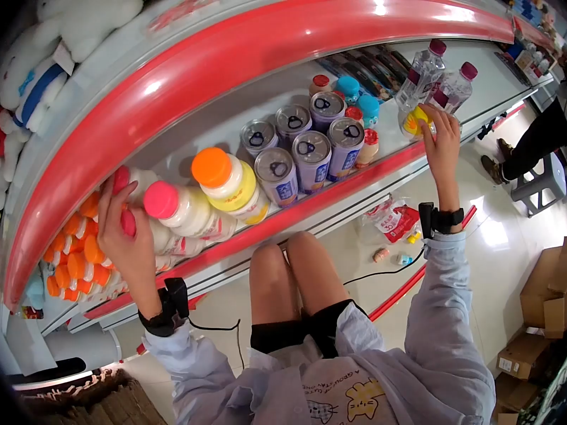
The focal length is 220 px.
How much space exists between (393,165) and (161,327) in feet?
1.607

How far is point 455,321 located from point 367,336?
0.279 metres

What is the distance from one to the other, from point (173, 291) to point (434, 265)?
0.434 meters

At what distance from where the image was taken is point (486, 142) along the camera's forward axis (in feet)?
3.433

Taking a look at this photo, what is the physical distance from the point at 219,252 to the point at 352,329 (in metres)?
0.361

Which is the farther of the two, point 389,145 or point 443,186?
point 389,145

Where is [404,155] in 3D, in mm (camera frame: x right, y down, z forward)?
(249, -117, 390)

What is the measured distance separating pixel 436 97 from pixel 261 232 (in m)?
0.439

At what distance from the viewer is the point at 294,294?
0.580 meters

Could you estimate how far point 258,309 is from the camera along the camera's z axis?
0.547m

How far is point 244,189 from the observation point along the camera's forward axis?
9.79 inches

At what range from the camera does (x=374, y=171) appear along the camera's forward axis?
39.0 cm

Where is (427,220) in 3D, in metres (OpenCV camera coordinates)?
(0.269, 0.017, 0.344)

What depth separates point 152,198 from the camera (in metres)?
0.197

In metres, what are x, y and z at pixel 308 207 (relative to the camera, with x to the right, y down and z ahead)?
(0.046, -0.009, 0.392)

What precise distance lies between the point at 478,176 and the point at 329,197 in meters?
1.632

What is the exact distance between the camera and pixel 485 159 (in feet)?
3.402

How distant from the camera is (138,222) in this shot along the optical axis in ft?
0.688

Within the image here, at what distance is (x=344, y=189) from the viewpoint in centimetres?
39.2
